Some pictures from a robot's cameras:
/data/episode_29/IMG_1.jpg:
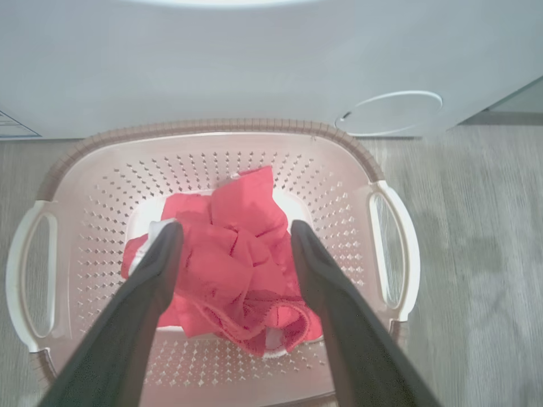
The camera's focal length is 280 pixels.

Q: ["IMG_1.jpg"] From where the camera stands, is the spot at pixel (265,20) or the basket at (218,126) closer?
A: The spot at pixel (265,20)
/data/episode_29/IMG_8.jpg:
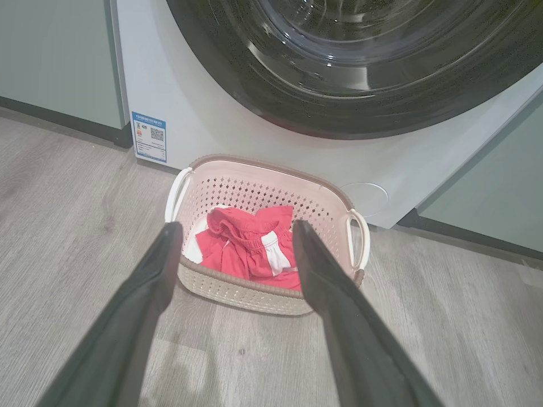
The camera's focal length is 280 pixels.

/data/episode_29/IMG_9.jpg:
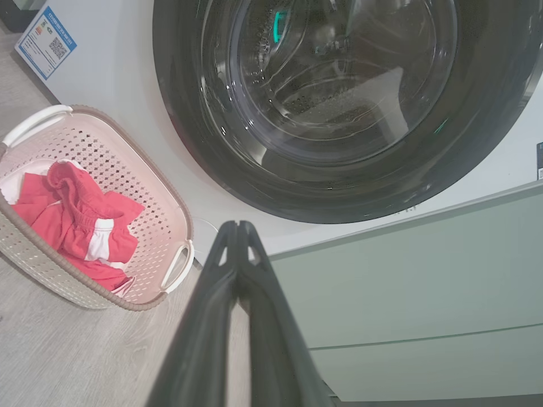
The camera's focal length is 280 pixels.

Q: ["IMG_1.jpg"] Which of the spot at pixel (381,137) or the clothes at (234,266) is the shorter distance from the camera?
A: The clothes at (234,266)
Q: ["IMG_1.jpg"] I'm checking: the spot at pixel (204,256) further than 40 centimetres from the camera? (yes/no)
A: No
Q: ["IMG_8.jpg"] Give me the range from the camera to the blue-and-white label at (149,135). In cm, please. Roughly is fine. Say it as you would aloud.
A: Fifty-six centimetres
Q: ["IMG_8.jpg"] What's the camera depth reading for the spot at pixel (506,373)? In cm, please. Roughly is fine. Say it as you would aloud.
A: Fifty-six centimetres
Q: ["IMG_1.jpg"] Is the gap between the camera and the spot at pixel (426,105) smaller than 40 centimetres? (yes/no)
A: Yes
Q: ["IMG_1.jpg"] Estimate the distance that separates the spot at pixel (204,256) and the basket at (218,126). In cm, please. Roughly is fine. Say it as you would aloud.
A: Twelve centimetres
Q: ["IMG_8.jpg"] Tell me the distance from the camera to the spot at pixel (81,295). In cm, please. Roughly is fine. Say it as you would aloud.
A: Forty-three centimetres
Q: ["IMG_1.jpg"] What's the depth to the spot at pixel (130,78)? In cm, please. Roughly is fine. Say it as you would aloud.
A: Twenty-four centimetres
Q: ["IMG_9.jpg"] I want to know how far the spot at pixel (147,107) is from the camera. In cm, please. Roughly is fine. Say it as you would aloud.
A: Forty-eight centimetres
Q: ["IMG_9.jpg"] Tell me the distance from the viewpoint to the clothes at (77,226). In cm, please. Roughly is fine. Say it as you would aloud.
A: Thirty-nine centimetres
